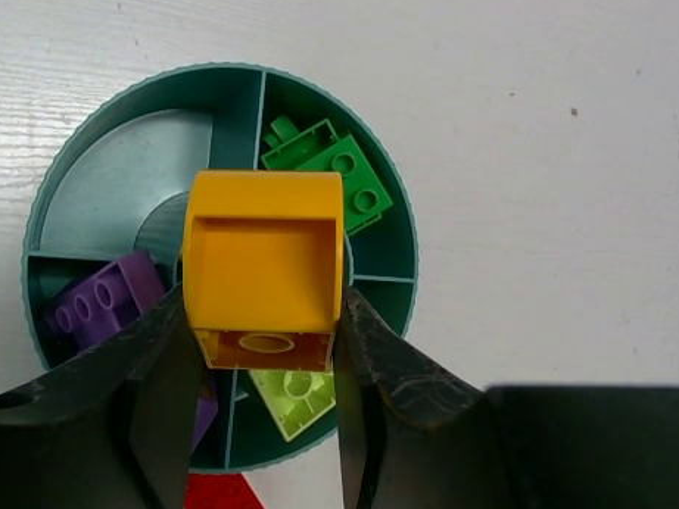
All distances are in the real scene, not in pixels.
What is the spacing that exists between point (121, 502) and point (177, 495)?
4.0cm

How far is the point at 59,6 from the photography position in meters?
0.259

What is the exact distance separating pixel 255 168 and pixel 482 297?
0.215 m

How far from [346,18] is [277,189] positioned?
0.233 meters

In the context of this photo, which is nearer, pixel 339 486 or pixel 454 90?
pixel 339 486

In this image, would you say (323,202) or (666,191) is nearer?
(323,202)

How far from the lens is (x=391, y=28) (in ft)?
1.117

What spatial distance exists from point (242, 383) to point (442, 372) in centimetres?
14.3

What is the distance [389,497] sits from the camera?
6.4 centimetres

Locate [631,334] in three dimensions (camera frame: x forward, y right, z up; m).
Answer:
(0.441, 0.212, -0.058)

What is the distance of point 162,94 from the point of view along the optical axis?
0.719ft

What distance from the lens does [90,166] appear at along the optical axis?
0.243 meters

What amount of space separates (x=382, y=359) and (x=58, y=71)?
0.240m

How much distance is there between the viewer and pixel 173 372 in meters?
0.104

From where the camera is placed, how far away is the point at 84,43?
264mm

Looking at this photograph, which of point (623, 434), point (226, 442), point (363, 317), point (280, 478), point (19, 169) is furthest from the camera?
point (280, 478)

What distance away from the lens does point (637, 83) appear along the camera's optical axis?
17.16 inches

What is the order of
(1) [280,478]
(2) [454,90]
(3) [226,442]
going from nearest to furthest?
1. (3) [226,442]
2. (1) [280,478]
3. (2) [454,90]

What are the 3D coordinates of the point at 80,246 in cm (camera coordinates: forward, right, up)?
(24.6, -11.4, 0.3)

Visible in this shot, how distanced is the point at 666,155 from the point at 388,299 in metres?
0.319

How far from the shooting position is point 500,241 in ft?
1.256

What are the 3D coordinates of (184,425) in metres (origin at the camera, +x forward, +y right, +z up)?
(0.115, -0.031, -0.034)

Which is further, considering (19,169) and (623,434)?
(19,169)
